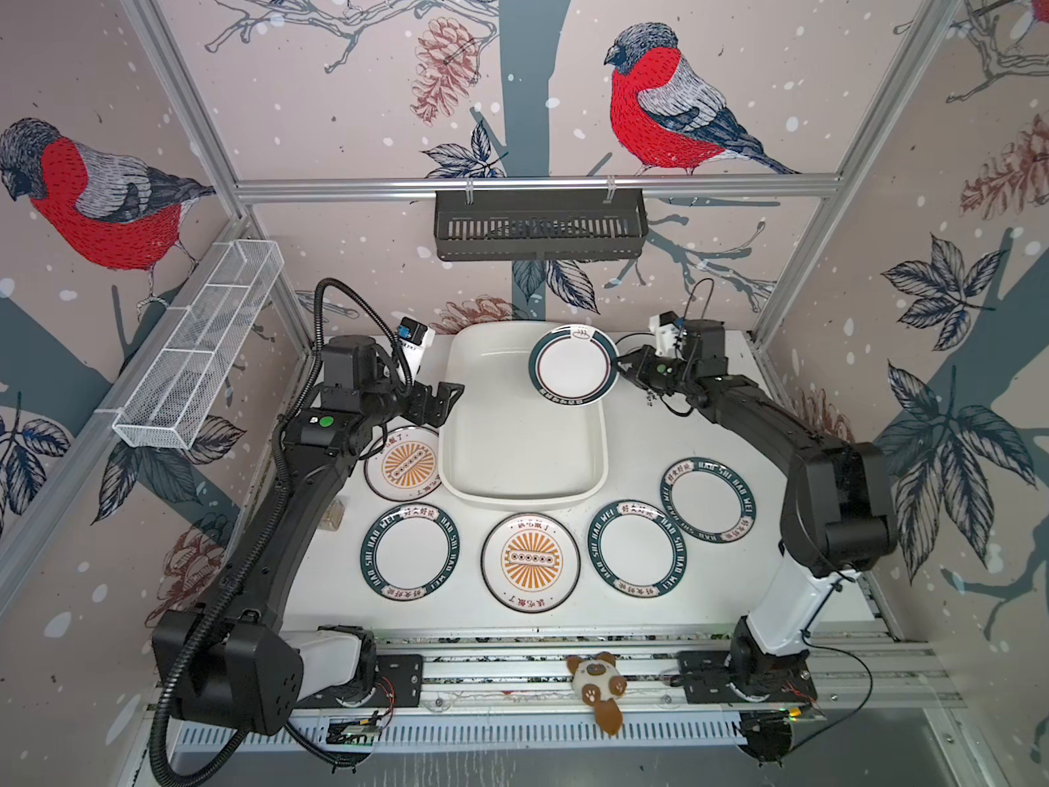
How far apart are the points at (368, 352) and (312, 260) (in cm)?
63.0
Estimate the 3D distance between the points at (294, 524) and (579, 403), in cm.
56.7
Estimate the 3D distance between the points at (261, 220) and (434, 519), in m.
0.72
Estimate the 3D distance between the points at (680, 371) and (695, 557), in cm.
35.6
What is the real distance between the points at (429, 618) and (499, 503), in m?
0.23
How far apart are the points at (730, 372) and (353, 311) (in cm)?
95.4
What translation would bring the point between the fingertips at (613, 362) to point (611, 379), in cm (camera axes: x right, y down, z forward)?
-0.8, 3.3, -1.9
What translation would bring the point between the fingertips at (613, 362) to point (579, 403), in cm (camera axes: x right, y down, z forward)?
-7.0, 7.8, -3.0
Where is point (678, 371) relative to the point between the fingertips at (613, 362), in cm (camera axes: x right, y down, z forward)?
7.9, 2.0, -13.5
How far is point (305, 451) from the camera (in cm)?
52.0
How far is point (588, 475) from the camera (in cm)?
97.0
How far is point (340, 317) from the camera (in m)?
1.23
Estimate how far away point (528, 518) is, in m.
0.91
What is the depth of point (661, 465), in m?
0.98
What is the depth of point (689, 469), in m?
0.98
